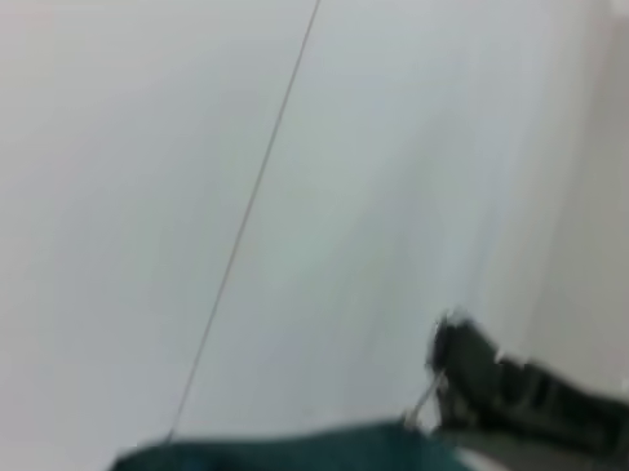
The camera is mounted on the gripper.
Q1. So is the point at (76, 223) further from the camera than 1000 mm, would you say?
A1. no

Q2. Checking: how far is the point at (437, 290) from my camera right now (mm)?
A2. 1191

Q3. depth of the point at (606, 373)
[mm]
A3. 1647

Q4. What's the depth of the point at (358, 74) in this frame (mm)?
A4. 860

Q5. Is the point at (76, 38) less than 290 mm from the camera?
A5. no

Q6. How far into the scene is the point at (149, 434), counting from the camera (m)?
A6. 0.671

